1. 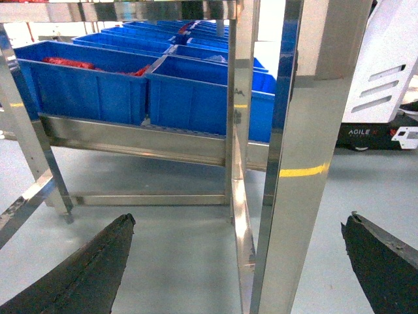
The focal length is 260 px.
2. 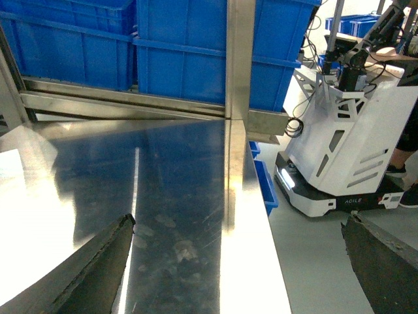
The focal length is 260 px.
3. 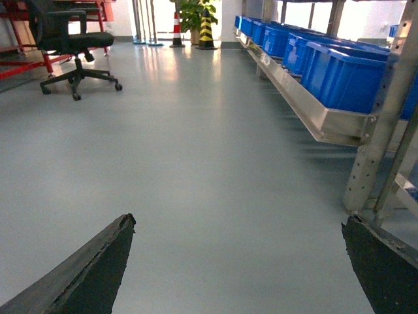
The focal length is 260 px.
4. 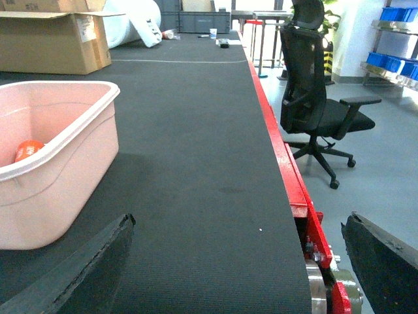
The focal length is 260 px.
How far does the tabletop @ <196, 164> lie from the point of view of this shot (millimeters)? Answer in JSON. {"value_mm": 538}
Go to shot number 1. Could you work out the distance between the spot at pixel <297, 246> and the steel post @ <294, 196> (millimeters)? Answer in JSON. {"value_mm": 59}
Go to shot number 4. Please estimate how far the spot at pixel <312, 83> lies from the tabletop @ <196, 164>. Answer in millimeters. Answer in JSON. {"value_mm": 1274}
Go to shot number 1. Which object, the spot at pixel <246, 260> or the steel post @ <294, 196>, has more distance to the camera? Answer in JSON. {"value": "spot at pixel <246, 260>"}
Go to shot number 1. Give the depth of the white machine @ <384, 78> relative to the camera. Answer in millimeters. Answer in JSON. {"value_mm": 1160}
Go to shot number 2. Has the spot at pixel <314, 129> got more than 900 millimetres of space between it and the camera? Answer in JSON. {"value": true}
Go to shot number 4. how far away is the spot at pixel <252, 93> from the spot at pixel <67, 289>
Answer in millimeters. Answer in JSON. {"value_mm": 962}
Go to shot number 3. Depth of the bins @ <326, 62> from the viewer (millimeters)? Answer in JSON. {"value_mm": 877}
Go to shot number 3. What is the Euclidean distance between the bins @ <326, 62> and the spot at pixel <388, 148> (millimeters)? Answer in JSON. {"value_mm": 356}
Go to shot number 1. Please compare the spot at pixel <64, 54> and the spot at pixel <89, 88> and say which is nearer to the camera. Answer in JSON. {"value": "spot at pixel <89, 88>"}
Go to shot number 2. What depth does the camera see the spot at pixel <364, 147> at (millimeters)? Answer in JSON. {"value_mm": 1355}
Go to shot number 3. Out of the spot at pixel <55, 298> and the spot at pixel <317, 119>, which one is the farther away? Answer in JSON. {"value": "spot at pixel <317, 119>"}
